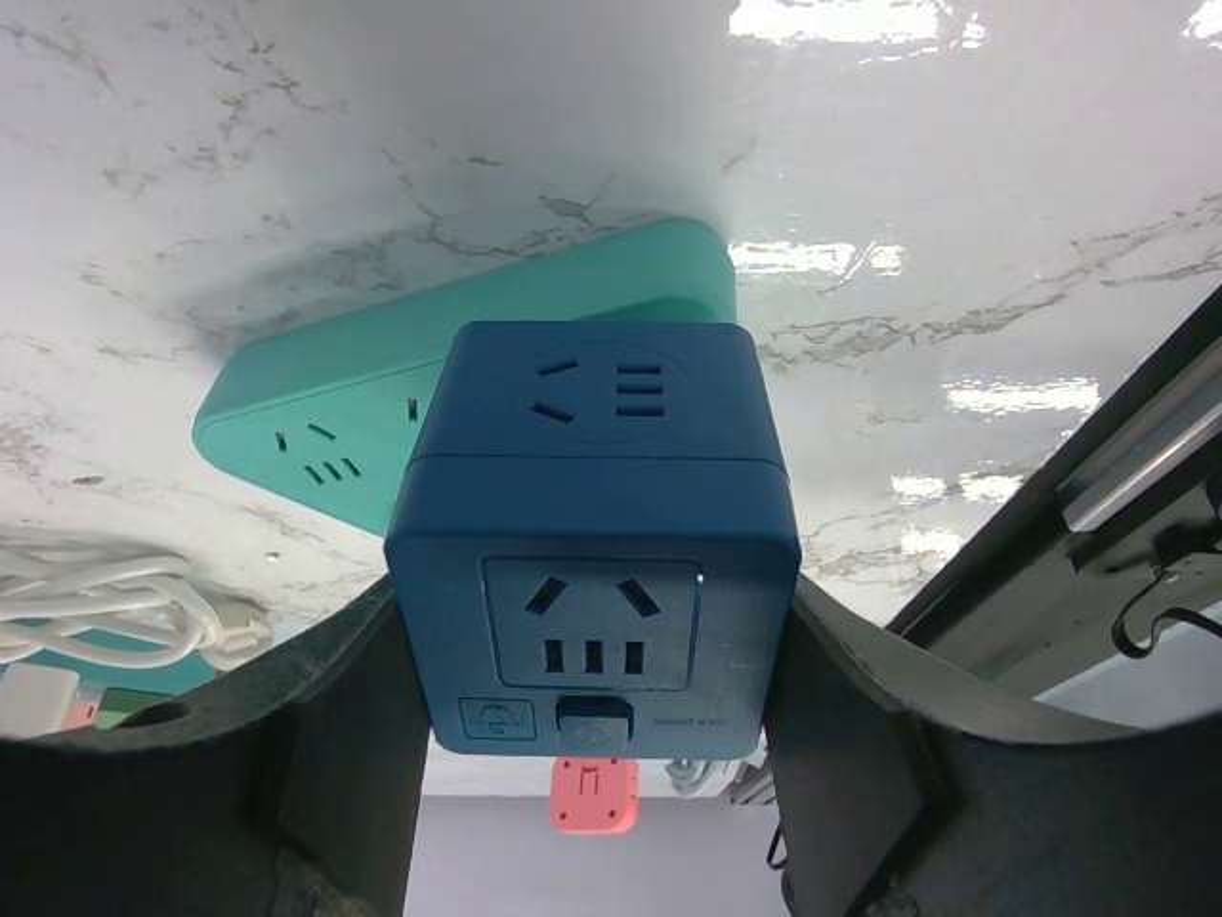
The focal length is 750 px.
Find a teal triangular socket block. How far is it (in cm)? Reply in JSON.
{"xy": [413, 392], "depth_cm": 18.4}
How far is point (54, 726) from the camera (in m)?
0.379
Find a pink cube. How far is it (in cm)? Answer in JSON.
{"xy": [590, 793], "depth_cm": 53.5}
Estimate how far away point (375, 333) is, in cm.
19.2
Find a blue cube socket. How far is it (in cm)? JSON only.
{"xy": [596, 516], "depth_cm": 10.4}
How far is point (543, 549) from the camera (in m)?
0.103
